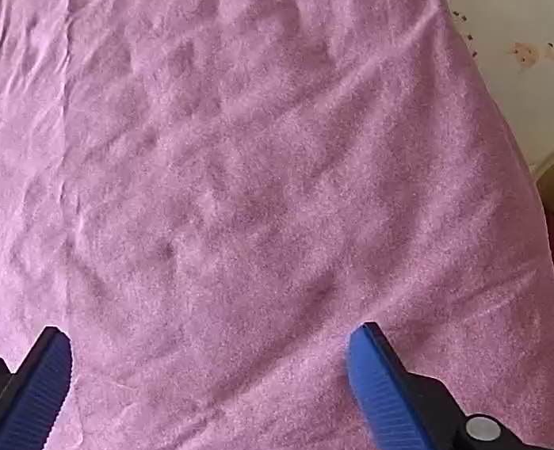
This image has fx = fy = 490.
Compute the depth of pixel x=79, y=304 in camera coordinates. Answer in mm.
about 413 mm
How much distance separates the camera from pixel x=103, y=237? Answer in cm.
about 41.8 cm
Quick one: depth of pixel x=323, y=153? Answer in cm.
about 36.1 cm
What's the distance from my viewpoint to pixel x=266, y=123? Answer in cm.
about 38.4 cm
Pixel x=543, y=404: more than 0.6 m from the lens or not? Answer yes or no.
no
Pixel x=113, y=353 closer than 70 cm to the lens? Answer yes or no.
yes
